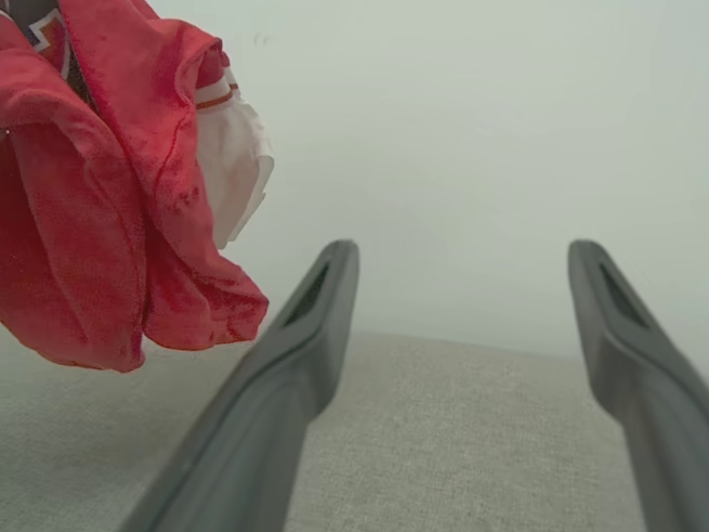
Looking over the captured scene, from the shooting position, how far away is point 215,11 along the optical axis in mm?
616

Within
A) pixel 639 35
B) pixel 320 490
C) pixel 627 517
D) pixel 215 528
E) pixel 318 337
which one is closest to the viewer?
pixel 215 528

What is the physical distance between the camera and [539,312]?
58.7 cm

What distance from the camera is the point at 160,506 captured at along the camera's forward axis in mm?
69

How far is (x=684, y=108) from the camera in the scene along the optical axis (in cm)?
44.9

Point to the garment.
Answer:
(60,220)

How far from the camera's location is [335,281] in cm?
10.0

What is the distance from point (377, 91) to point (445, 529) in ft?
1.454

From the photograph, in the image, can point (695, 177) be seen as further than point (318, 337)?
Yes

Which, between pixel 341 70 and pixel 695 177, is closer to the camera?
pixel 695 177

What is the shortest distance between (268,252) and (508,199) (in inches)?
12.51

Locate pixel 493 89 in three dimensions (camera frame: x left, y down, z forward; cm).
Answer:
(-14.2, -18.4, 51.9)

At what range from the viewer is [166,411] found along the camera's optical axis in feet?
1.273

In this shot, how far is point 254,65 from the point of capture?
62.1 centimetres

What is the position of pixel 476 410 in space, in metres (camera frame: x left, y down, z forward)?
(-0.084, 0.099, 0.358)

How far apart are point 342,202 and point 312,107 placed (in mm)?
114

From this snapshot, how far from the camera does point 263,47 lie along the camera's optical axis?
1.996 feet

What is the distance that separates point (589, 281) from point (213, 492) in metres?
0.065
